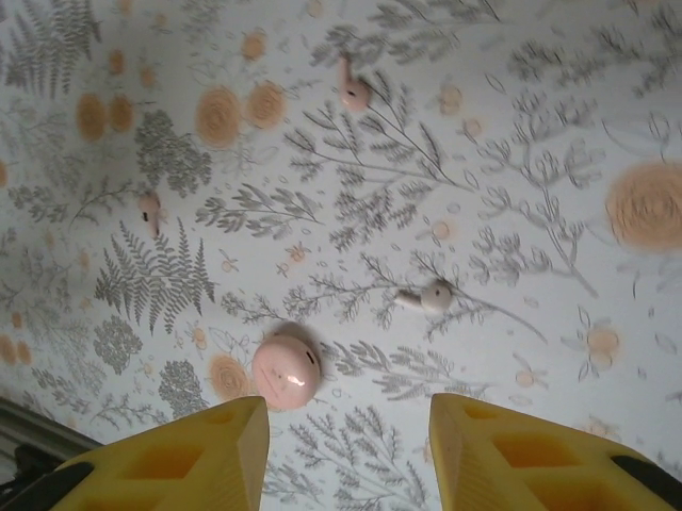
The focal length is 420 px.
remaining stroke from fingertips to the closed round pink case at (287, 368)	14.1 cm
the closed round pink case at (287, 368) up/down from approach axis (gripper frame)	down: 10.7 cm
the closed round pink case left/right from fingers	left: 3.6 cm
